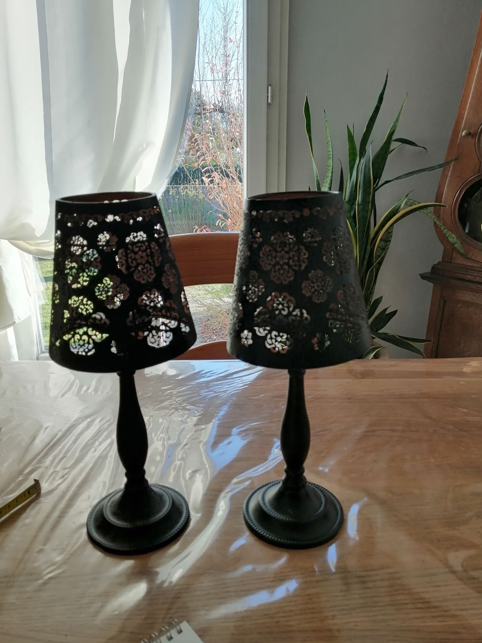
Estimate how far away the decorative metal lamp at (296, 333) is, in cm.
45.5
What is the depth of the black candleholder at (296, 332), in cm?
45.5
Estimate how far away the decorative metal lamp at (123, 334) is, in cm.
45.1
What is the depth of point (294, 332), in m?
0.39
